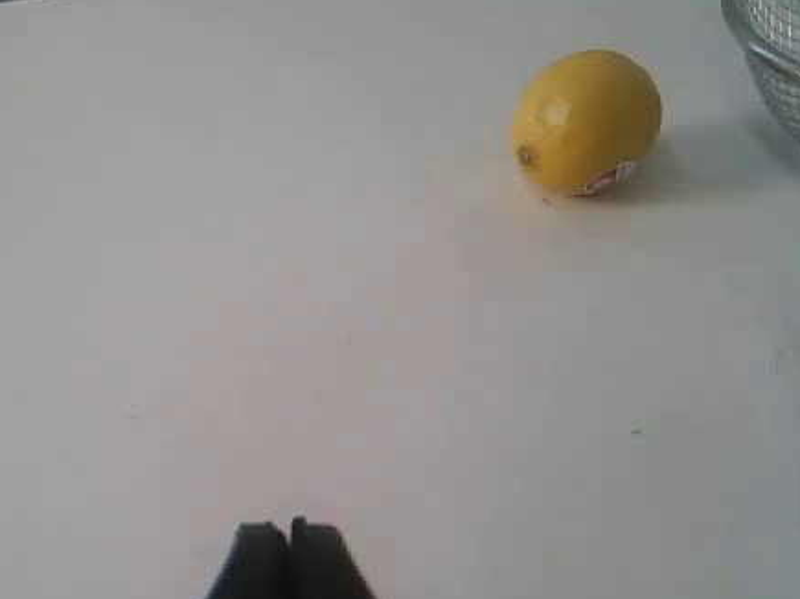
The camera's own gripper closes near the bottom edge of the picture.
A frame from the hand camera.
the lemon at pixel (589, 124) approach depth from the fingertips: 269mm
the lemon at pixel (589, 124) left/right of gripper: Right
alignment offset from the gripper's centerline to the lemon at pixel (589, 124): 123mm right, then 29mm up
